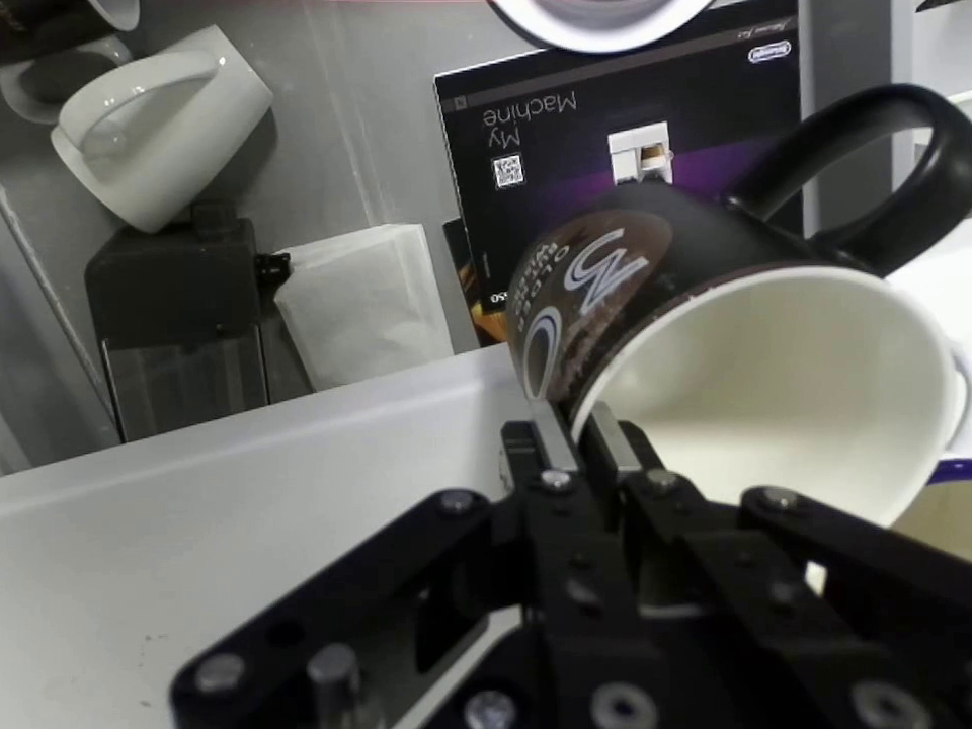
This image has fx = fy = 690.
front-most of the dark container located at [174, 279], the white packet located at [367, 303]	The dark container
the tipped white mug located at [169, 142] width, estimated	103 millimetres
